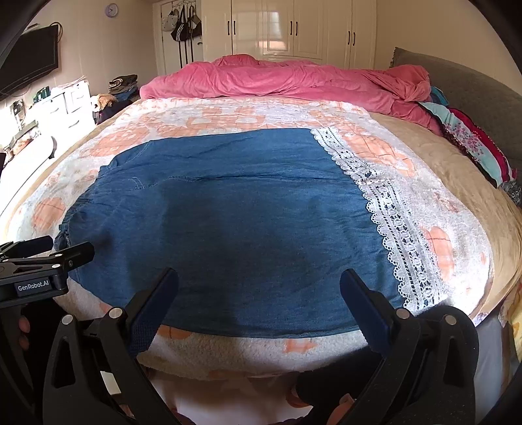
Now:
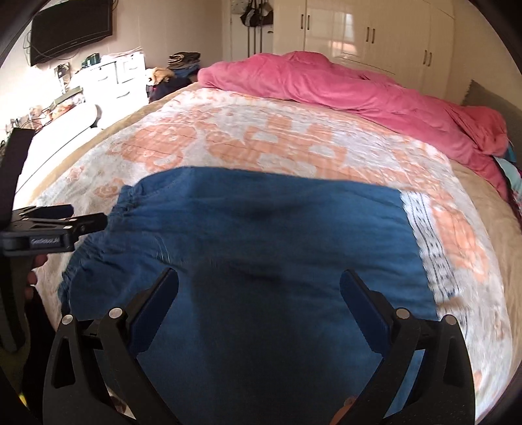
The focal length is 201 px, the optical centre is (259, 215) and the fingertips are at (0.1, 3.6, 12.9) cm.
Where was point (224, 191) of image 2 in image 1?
[177, 147]
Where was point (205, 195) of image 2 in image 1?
[164, 150]
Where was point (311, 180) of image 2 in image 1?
[236, 133]
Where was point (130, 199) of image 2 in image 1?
[108, 170]
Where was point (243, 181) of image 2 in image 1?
[189, 141]
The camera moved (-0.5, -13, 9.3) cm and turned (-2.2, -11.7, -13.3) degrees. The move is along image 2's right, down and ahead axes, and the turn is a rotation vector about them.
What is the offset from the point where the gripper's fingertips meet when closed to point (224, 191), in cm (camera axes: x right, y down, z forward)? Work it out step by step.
Same point in image 1: (177, 147)
Lens distortion: too large to triangulate
Estimated depth ~ 25.8 cm
Right of the camera = (x - centre x) * depth / focal length = (224 - 259) * 25.8 / 201 = -4.5 cm
Down from the camera = (y - centre y) * depth / focal length = (191 - 215) * 25.8 / 201 = -3.1 cm
From the fingertips = (right, down, depth) - fingertips = (-4.5, -3.1, 25.8) - (0.1, 3.6, 12.9) = (-4.6, -6.7, 12.9) cm
Is that point where the fingertips would close? no
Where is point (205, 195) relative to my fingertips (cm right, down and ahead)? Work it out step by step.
Same point in image 1: (164, 150)
Lens distortion: too large to triangulate
Estimated depth ~ 25.1 cm
Right of the camera ~ -6.9 cm
Down from the camera ~ -2.5 cm
From the fingertips = (right, down, depth) - fingertips = (-6.9, -2.5, 25.1) - (0.1, 3.6, 12.9) = (-7.0, -6.1, 12.2) cm
Is that point where the fingertips would close? no
